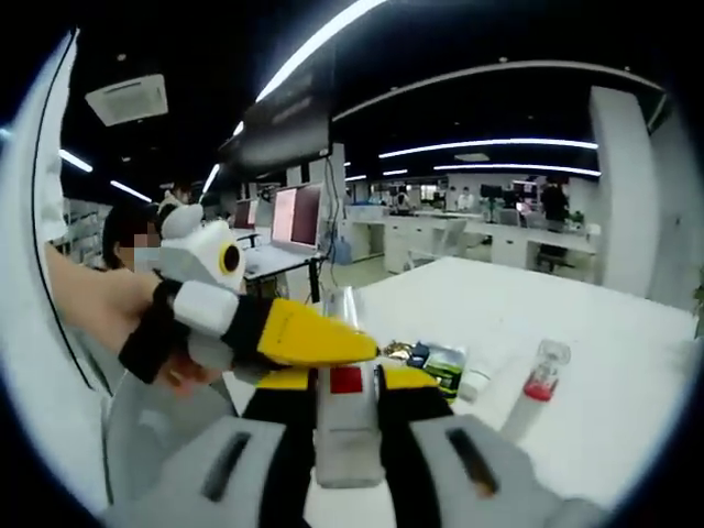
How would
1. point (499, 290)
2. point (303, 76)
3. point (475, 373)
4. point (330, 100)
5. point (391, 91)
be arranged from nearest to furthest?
point (475, 373)
point (330, 100)
point (303, 76)
point (499, 290)
point (391, 91)

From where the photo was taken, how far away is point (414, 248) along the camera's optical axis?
2.809 metres

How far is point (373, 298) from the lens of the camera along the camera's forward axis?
0.720m

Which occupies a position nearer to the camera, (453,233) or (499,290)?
(499,290)

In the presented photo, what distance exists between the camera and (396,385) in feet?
0.288

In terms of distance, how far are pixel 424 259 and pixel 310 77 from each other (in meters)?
1.891

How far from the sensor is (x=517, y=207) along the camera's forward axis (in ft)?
12.216

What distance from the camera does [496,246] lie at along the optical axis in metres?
2.028

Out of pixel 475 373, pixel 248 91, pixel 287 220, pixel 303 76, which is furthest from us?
pixel 248 91

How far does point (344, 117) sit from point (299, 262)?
152.97 inches

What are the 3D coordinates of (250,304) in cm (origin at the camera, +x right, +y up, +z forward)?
(-4.5, -1.9, 9.7)

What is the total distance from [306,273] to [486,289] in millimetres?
1794

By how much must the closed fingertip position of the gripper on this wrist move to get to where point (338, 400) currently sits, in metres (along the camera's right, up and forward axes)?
(-0.016, -0.006, -0.039)

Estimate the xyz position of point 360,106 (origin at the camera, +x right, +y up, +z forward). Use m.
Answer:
(0.164, 2.436, 2.986)

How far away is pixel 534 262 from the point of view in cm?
211.6

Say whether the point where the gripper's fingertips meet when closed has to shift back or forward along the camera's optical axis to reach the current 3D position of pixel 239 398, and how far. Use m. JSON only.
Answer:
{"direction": "forward", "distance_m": 0.180}

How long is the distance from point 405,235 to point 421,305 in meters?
2.377

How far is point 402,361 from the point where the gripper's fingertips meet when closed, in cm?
32.0

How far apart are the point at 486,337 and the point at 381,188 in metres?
5.313

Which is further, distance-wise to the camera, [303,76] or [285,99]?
[285,99]

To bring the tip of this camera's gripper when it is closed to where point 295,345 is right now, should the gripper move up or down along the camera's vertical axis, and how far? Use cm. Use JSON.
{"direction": "up", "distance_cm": 2.1}

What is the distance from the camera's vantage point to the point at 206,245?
145 millimetres

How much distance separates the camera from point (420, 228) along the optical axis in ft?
8.940

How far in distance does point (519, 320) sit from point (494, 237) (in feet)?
6.324

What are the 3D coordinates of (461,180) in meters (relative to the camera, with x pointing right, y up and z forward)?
(2.808, 2.060, 5.057)

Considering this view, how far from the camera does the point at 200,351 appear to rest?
10.1 centimetres

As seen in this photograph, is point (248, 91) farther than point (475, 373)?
Yes
